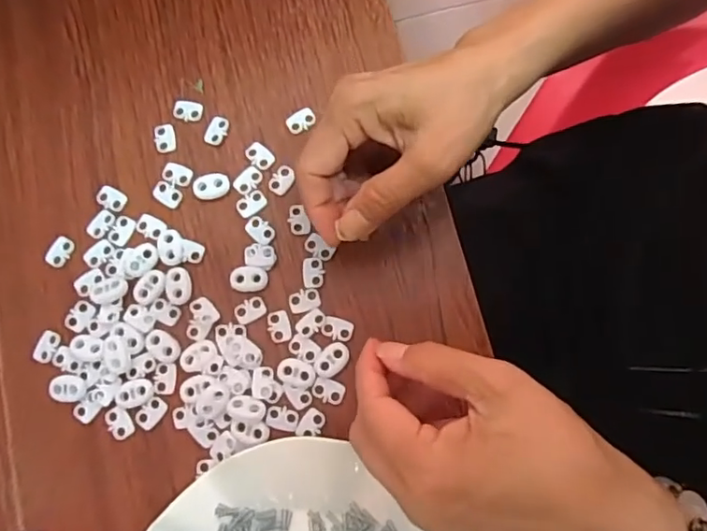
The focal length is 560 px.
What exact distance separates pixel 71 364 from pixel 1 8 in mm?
254

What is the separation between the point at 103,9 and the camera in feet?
1.252

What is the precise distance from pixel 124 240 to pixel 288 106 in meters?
0.137

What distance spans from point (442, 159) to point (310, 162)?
0.218ft

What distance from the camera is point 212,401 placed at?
319mm

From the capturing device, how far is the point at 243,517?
306 millimetres

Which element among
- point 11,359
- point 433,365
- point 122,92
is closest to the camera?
point 433,365

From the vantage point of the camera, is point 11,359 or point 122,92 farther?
point 122,92

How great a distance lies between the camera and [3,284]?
346 mm

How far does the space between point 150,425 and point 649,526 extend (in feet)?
0.857

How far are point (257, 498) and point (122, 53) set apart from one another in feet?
0.990

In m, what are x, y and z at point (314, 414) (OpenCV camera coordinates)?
(-0.023, 0.087, 0.324)

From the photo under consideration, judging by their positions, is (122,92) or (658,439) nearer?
(658,439)

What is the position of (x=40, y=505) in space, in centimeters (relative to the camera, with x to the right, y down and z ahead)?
(-18.3, 14.0, 32.6)

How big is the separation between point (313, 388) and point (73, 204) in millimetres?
194

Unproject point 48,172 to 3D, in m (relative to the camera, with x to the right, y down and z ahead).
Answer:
(-0.200, -0.061, 0.365)

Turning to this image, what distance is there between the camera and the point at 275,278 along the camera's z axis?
34.2 centimetres

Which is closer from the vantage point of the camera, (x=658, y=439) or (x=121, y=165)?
(x=658, y=439)

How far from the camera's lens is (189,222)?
0.351m

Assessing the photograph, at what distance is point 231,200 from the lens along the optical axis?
0.353 m

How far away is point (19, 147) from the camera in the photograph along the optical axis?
0.371m

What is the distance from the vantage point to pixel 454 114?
272mm

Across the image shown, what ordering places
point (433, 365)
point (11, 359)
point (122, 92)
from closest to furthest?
point (433, 365)
point (11, 359)
point (122, 92)
